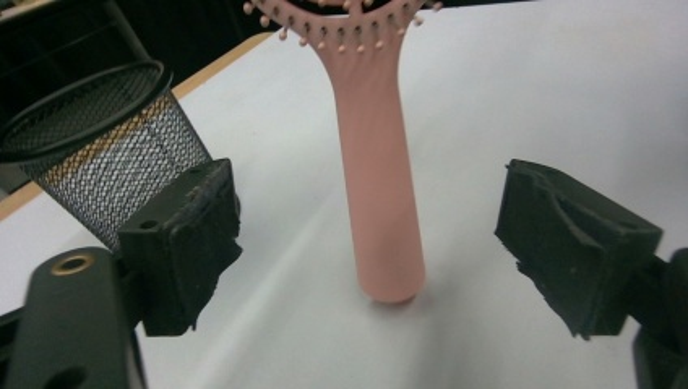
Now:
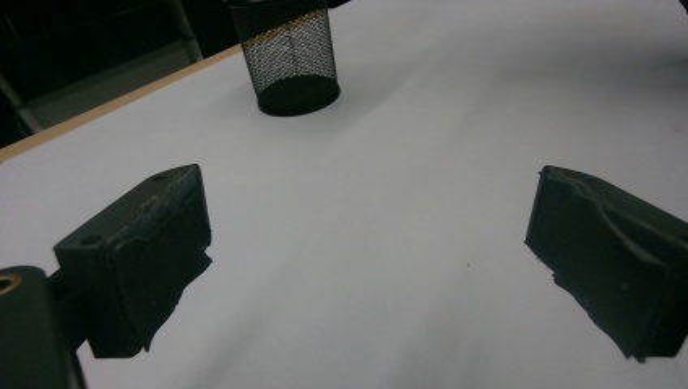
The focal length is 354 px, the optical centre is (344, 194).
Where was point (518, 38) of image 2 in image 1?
[496, 77]
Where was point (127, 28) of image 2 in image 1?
[75, 61]
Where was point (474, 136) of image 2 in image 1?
[431, 336]
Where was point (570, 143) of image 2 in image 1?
[602, 361]
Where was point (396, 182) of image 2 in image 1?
out of view
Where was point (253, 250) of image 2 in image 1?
out of view
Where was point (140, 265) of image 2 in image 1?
on the gripper
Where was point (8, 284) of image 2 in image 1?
on the gripper
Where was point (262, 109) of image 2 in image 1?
hidden
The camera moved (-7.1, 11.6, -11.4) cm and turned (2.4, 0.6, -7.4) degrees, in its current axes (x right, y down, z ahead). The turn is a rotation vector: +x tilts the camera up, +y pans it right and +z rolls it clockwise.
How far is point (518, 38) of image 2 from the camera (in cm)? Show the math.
In image 1: (496, 77)
Lens distortion: small
Without the rotation = (496, 77) rotated by (-2.4, -0.6, 7.4) degrees = (503, 114)
Shift in y = 114 - 38 = 76 px
Pixels from centre = 114 - 194 = -80 px
Depth = (focal length * move down - pixels from centre * move ahead) / shift = (354 * 11.6 - (-80) * (-11.4)) / 76 = (4106.4 - 912) / 76 = 3194.4 / 76 = 42.0 cm
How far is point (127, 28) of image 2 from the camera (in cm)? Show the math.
In image 1: (75, 61)
Lens distortion: small
Without the rotation = (75, 61) rotated by (-2.4, -0.6, 7.4) degrees = (92, 43)
Shift in x = 92 - 127 = -35 px
Pixels from centre = 92 - 344 = -252 px
Depth = (focal length * move right - pixels from centre * move ahead) / shift = (354 * (-7.1) - (-252) * (-11.4)) / (-35) = (-2513.4 - 2872.8) / (-35) = -5386.2 / (-35) = 153.9 cm
